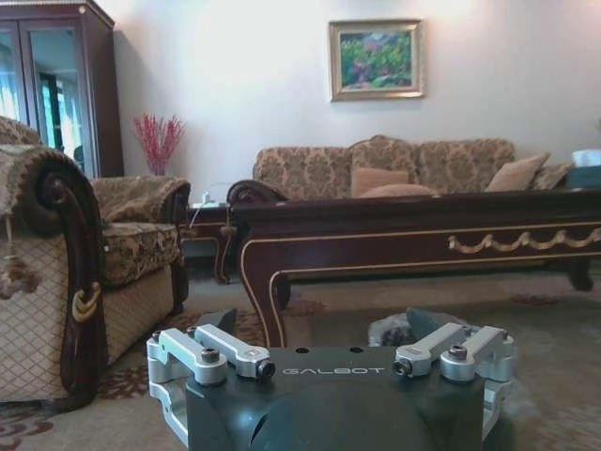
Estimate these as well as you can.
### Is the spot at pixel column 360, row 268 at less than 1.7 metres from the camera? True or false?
true

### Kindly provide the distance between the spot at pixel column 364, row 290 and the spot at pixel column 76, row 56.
approximately 2.67 metres

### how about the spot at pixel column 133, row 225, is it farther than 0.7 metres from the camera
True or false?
true

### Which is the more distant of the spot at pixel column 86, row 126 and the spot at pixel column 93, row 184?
the spot at pixel column 86, row 126

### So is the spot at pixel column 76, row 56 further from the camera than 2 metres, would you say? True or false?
true

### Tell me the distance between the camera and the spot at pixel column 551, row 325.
approximately 1.40 metres

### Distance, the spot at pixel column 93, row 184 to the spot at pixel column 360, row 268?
approximately 1.34 metres

